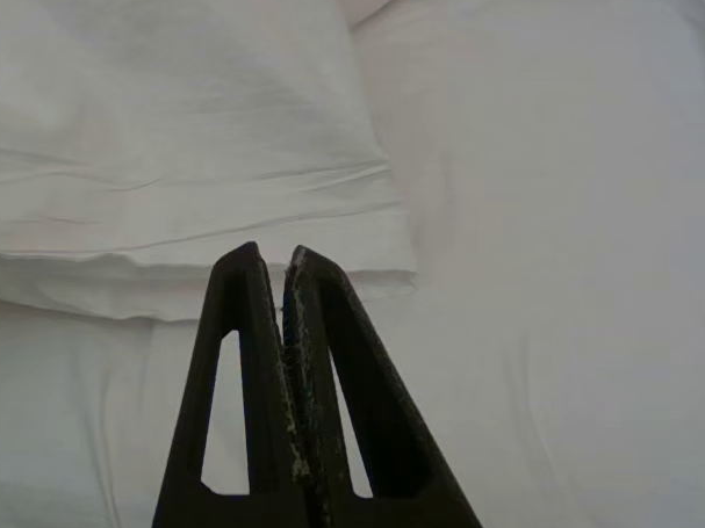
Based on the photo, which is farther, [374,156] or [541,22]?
[541,22]

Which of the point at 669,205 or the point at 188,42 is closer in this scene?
the point at 188,42

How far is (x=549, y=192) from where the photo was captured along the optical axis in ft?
1.480

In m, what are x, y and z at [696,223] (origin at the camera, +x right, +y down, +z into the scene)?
(0.180, -0.021, 0.435)

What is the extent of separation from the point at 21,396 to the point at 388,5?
453mm

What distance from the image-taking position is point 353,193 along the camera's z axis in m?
0.364

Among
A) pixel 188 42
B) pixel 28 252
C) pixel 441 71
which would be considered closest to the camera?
pixel 28 252

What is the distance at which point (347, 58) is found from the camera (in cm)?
38.9

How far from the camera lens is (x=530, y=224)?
42.9 cm

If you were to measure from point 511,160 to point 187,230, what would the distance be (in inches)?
8.73

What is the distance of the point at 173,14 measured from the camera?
1.144 ft

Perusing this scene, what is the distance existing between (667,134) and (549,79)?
0.087m

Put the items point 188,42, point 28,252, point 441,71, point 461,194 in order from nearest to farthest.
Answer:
1. point 28,252
2. point 188,42
3. point 461,194
4. point 441,71

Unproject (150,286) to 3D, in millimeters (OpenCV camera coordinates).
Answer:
(-91, 10, 331)

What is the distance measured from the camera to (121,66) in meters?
0.350

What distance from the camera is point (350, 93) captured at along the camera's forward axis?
1.236ft

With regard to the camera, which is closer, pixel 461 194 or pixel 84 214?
pixel 84 214

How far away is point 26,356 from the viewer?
1.101ft

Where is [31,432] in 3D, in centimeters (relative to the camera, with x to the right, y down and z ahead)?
(-14.4, 7.6, 31.7)

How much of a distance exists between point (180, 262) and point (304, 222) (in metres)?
0.064

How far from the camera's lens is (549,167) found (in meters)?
0.469

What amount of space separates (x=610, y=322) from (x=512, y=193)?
0.329ft

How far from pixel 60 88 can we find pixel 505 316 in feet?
0.771
